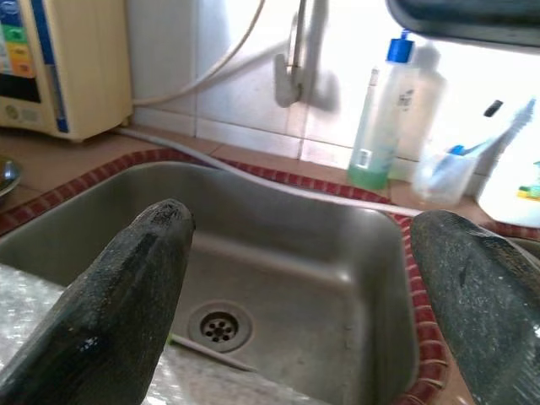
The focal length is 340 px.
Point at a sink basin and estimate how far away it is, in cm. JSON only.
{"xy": [278, 245], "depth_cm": 54.6}
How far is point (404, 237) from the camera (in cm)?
41.2
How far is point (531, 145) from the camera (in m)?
0.417
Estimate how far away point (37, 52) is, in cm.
42.6
